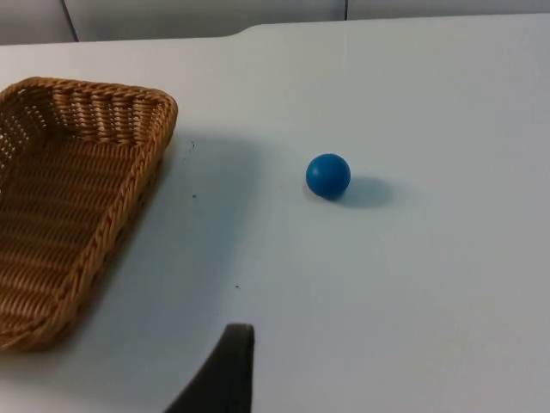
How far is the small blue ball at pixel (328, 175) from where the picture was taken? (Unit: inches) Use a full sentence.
The small blue ball at pixel (328, 175) sits 20.0in from the camera.
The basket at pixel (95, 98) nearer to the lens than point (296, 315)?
no
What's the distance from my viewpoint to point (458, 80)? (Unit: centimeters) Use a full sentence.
Point (458, 80) lies at roughly 65.9cm from the camera.
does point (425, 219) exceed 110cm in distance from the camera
no
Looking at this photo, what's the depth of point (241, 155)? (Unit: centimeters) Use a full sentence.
From the lens, point (241, 155) is about 58.5cm away.
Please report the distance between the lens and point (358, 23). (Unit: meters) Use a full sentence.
The estimated depth of point (358, 23) from the camera is 0.760m.
